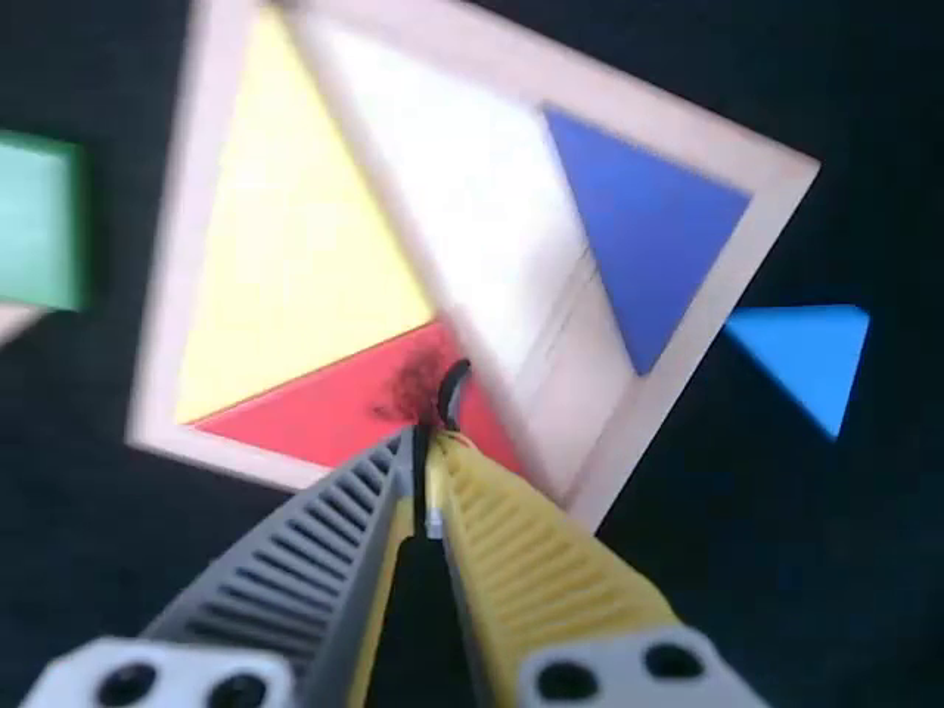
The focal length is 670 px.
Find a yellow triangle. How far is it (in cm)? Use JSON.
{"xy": [297, 266], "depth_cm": 15.5}
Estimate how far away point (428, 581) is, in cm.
20.3
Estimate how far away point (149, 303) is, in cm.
16.3
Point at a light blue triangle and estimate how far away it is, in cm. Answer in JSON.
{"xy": [804, 356], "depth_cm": 16.5}
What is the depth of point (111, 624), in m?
0.211
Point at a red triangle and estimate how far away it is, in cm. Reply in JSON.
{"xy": [356, 406], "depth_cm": 17.2}
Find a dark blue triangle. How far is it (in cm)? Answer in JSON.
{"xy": [642, 221], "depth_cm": 15.0}
